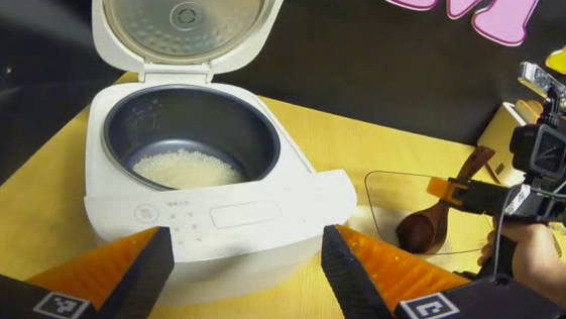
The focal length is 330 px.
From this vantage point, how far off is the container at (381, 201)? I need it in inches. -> 22.4 in
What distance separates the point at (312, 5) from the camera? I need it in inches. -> 19.8 in
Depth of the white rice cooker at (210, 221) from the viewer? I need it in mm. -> 223 mm
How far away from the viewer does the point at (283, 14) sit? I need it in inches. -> 20.6 in
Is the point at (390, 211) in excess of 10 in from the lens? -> Yes
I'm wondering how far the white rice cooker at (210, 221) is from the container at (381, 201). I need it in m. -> 0.417 m
